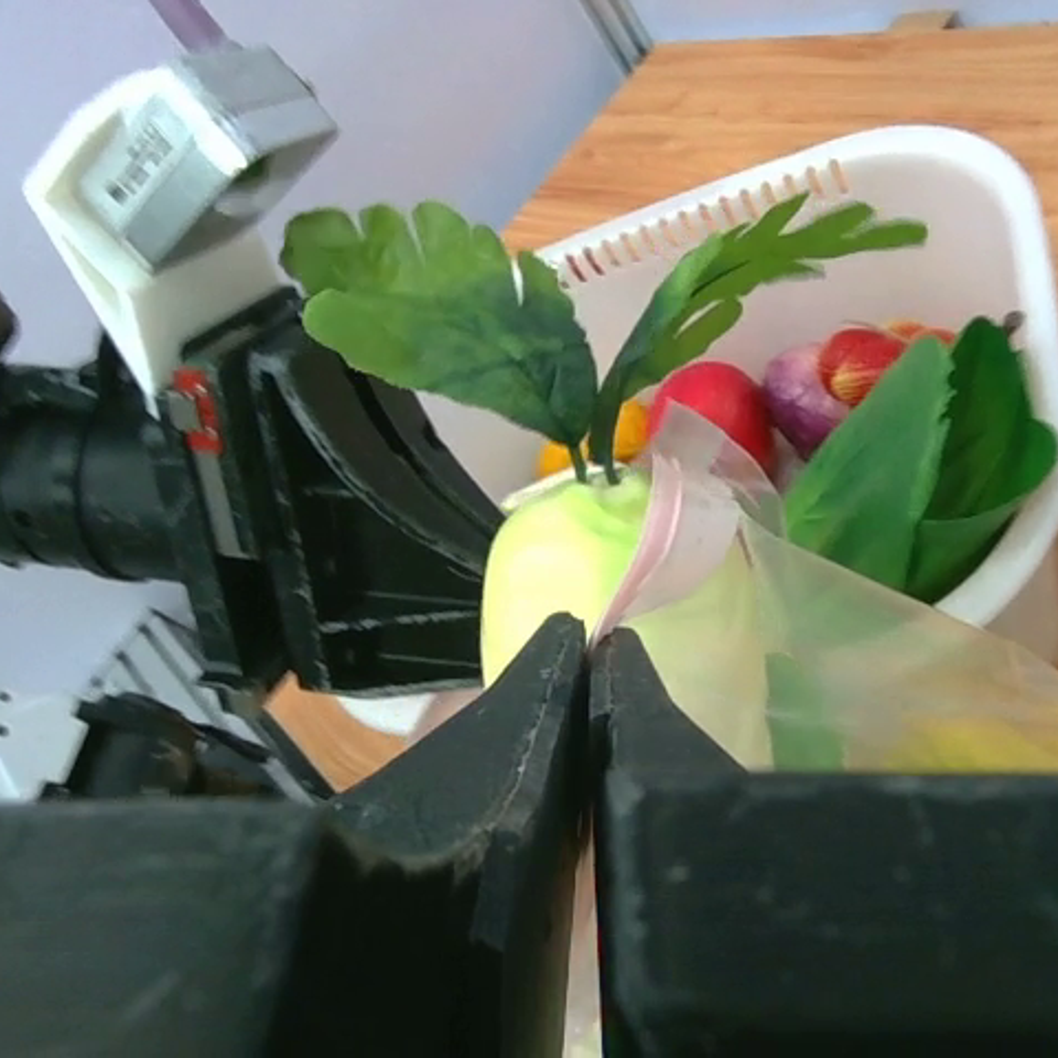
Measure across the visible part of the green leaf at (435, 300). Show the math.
Real size ~ 6.5 cm
Edges: (286, 247), (589, 355)
Size in pixels = sqrt((589 - 286)**2 + (355 - 247)**2) = 322 px
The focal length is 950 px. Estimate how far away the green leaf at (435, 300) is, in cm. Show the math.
Depth = focal length * real size / size in pixels = 950 * 6.5 / 322 = 19.2 cm
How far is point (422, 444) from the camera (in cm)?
24.8
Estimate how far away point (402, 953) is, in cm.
4.9
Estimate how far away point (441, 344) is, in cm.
18.6
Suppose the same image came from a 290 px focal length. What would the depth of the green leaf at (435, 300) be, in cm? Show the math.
Depth = focal length * real size / size in pixels = 290 * 6.5 / 322 = 5.9 cm
